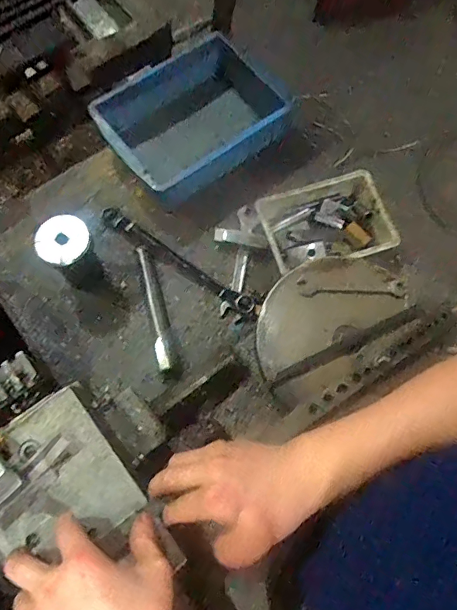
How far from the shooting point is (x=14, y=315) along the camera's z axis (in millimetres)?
620

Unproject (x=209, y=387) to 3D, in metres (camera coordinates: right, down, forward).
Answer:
(-0.021, 0.091, 0.499)

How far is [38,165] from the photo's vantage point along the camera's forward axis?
2.607 feet

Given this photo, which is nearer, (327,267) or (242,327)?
(327,267)

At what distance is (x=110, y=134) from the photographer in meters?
0.62

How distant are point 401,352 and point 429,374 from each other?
12.5 centimetres

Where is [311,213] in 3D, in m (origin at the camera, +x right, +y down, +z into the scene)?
(0.119, -0.132, 0.652)

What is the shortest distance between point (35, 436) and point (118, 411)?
0.267 feet

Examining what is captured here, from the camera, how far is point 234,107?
713 mm

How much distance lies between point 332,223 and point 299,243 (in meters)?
0.06

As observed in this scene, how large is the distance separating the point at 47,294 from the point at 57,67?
38.6 cm

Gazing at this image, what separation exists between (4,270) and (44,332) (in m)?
0.10

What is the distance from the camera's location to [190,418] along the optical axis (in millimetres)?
492

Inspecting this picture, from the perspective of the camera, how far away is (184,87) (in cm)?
69.5

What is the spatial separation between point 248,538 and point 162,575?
6.2 centimetres

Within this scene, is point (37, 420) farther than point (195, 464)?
Yes

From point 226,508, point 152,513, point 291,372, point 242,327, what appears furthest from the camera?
point 242,327

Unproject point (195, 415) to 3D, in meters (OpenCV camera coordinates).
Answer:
(-0.035, 0.120, 0.493)

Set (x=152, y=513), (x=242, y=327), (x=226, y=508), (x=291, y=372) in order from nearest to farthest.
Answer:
(x=226, y=508)
(x=152, y=513)
(x=291, y=372)
(x=242, y=327)

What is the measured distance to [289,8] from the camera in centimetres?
65.3

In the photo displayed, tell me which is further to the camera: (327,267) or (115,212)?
(115,212)

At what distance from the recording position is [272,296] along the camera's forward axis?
48.8 cm

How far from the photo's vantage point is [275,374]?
0.47 m
